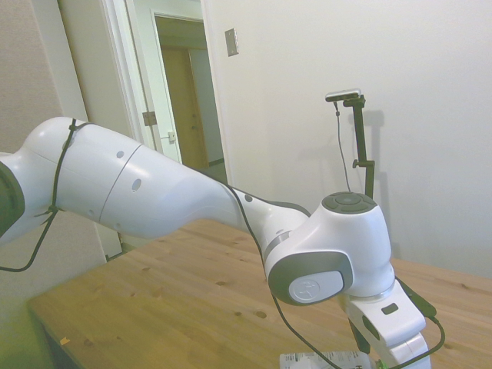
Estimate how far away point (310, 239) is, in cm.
39.0
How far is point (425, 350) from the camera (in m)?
0.387
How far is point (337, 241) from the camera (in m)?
0.384
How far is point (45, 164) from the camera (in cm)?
31.7
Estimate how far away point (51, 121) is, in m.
0.333
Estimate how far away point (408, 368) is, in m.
0.384
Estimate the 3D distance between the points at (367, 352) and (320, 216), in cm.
33.8
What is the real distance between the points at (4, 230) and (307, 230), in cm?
33.3
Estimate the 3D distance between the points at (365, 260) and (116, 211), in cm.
30.6
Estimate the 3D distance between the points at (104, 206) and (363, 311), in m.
0.355
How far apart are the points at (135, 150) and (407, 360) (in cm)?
42.3
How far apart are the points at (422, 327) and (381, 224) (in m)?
0.139
